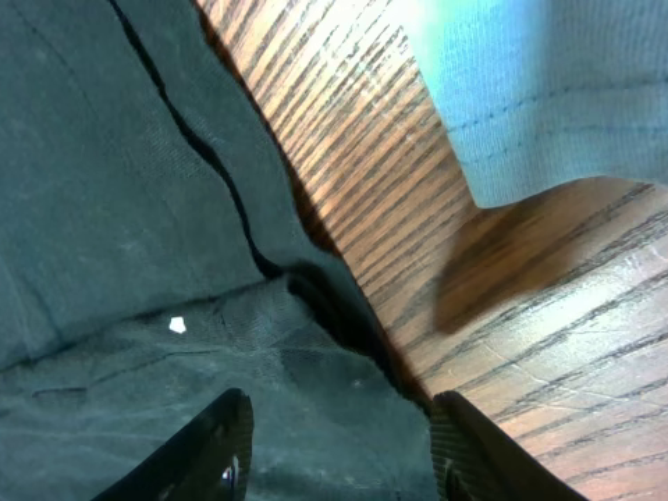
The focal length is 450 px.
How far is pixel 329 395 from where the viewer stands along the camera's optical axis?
0.126m

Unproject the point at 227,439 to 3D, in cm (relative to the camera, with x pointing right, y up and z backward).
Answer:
(-1.9, -3.3, -7.9)

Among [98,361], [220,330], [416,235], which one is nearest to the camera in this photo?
[416,235]

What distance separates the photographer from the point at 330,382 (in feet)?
0.404

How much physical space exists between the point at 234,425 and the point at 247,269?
41 mm

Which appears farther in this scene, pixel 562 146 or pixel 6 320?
pixel 6 320

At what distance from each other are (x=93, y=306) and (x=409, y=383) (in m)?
0.102

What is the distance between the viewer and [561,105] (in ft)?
0.229

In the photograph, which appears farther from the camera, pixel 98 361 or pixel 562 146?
pixel 98 361

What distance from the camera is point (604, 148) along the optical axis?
6.8cm

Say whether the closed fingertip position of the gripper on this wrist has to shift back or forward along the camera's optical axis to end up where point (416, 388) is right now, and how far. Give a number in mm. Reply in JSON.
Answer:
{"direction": "forward", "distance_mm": 26}

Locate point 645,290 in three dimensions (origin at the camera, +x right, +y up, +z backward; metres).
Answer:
(0.061, -0.008, -0.087)

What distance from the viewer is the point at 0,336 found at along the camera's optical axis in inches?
6.95

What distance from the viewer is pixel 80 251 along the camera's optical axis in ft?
0.443

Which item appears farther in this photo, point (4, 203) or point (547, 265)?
point (4, 203)

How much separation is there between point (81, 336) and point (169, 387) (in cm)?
3.7

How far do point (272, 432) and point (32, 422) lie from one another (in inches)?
5.04

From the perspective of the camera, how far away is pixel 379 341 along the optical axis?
11.5 cm

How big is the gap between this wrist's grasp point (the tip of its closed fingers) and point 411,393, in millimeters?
34

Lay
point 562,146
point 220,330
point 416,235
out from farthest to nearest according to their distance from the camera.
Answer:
1. point 220,330
2. point 416,235
3. point 562,146

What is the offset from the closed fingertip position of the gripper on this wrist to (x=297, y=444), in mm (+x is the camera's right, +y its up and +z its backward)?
(-13, -27, -47)

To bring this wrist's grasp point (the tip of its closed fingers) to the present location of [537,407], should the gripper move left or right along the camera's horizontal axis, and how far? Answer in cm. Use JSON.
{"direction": "right", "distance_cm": 4.9}

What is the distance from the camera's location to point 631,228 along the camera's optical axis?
0.268 ft

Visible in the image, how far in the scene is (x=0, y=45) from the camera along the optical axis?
0.347ft

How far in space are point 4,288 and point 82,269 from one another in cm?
4.6

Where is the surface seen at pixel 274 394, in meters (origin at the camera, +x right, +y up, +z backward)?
(-0.017, -0.043, -0.134)
